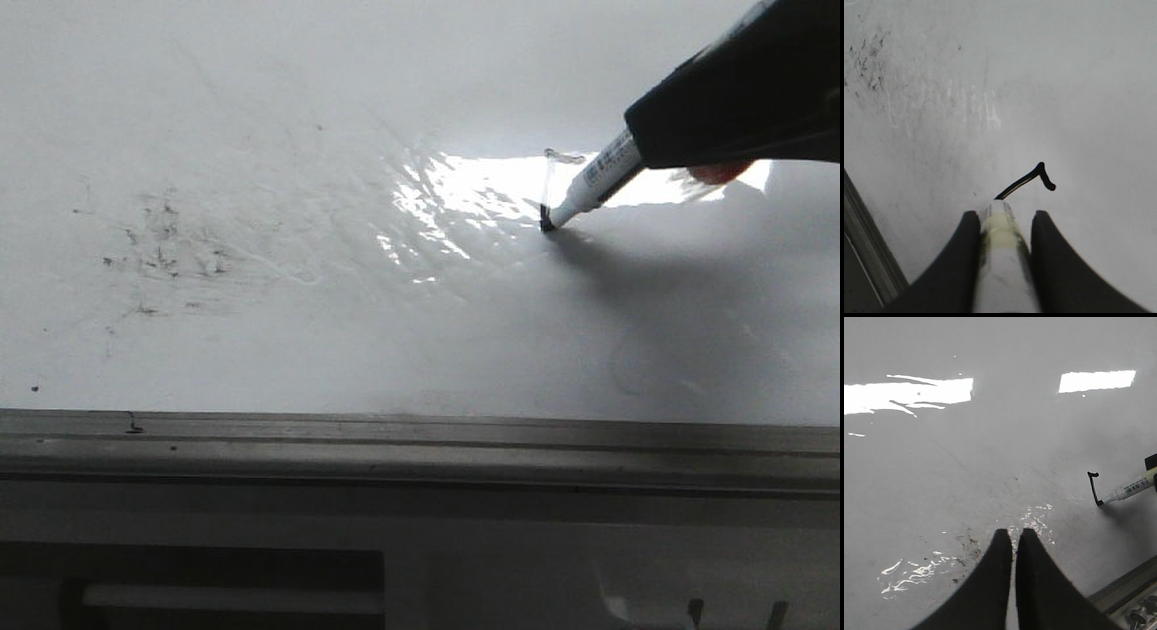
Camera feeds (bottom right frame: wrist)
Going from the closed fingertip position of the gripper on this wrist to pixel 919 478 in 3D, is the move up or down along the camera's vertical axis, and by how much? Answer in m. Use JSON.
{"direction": "up", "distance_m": 0.025}

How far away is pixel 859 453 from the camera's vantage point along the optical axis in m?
0.239

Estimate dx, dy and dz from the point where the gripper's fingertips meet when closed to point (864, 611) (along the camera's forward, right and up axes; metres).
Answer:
(0.101, -0.093, -0.061)

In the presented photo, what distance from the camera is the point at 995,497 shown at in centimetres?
29.0

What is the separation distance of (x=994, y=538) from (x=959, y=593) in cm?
2.9

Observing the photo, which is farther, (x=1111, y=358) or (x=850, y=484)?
(x=1111, y=358)

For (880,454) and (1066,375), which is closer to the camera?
(880,454)

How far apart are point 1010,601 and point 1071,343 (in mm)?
375

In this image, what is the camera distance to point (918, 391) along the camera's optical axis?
10.78 inches

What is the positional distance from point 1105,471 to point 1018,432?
126mm

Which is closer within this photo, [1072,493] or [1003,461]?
[1003,461]

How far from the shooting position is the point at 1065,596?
2.87 inches

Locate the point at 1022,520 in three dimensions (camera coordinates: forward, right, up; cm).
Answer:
(29.9, 2.1, -4.4)

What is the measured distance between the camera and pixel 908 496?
0.821ft

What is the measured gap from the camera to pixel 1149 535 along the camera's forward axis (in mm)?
385

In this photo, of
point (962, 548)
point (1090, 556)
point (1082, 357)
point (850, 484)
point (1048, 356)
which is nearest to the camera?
point (850, 484)

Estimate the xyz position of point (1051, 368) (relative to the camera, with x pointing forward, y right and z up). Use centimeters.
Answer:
(36.9, 6.0, 12.3)

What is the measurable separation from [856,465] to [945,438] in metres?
0.074

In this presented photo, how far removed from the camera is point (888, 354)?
267mm

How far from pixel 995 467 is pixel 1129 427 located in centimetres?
22.1

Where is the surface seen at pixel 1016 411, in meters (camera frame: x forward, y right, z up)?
(0.326, 0.016, 0.064)

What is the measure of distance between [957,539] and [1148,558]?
237 millimetres

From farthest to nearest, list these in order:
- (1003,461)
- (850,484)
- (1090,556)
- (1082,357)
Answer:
(1082,357), (1090,556), (1003,461), (850,484)

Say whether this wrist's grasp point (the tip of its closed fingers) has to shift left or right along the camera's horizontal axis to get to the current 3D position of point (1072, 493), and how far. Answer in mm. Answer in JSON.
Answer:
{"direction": "right", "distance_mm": 71}

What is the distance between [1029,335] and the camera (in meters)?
0.361

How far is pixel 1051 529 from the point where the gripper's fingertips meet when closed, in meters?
0.202

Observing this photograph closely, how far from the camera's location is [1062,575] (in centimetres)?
8.3
